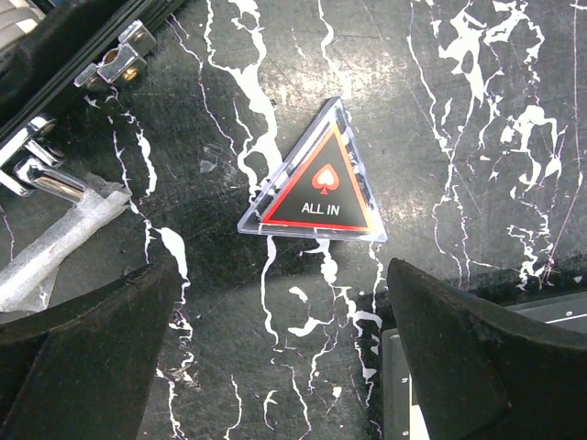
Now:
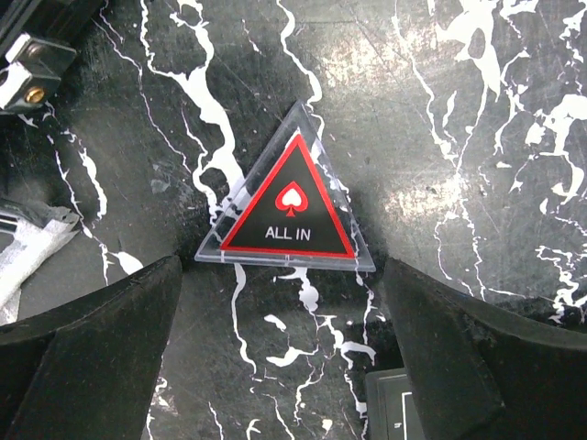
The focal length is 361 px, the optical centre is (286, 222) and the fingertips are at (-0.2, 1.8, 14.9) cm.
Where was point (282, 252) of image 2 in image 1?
[314, 225]
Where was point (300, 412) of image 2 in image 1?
[314, 381]
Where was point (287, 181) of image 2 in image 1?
[323, 163]
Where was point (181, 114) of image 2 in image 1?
[233, 103]
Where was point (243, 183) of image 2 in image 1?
[282, 166]
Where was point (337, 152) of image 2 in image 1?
[359, 142]
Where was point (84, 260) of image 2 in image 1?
[128, 235]
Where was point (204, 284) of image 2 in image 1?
[238, 258]
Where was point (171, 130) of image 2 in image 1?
[222, 117]
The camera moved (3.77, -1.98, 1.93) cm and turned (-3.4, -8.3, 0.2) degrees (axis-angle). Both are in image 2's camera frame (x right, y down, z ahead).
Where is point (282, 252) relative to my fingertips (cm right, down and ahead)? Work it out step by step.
Match in image 1: (314, 225)
Lens distortion: small
Without the rotation = (314, 225) rotated by (3.4, 8.3, -0.2) degrees = (368, 203)
Parallax in x = 368 - 282 = 86 px
Pixels from centre = 368 - 286 = 82 px
Depth = (focal length * move right - pixels from centre * move ahead) / parallax = (361 * 3.77 - 82 * 1.93) / 86 = (1360.97 - 158.26) / 86 = 1202.71 / 86 = 14.0 cm
Right of the camera = (x - centre x) * depth / focal length = (282 - 286) * 14.0 / 361 = -0.2 cm
Down from the camera = (y - centre y) * depth / focal length = (252 - 222) * 14.0 / 361 = 1.2 cm
Offset = (right, down, depth) - fingertips = (-0.2, 1.2, 14.0) - (-0.2, 1.8, 14.9) = (0.0, -0.6, -0.9) cm
Between the fingers? maybe
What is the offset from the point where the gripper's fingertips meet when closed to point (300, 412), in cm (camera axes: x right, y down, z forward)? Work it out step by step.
Match in image 1: (314, 381)
Lens distortion: small
Without the rotation = (314, 381) rotated by (3.4, 8.3, -0.2) degrees = (367, 359)
Parallax in x = 367 - 300 = 67 px
Pixels from centre = 367 - 286 = 81 px
Depth = (focal length * move right - pixels from centre * move ahead) / parallax = (361 * 3.77 - 81 * 1.93) / 67 = (1360.97 - 156.33) / 67 = 1204.64 / 67 = 18.0 cm
Right of the camera = (x - centre x) * depth / focal length = (300 - 286) * 18.0 / 361 = 0.7 cm
Down from the camera = (y - centre y) * depth / focal length = (412 - 222) * 18.0 / 361 = 9.5 cm
Offset = (right, down, depth) - fingertips = (0.7, 9.5, 18.0) - (-0.2, 1.8, 14.9) = (0.9, 7.7, 3.1) cm
Between the fingers? no
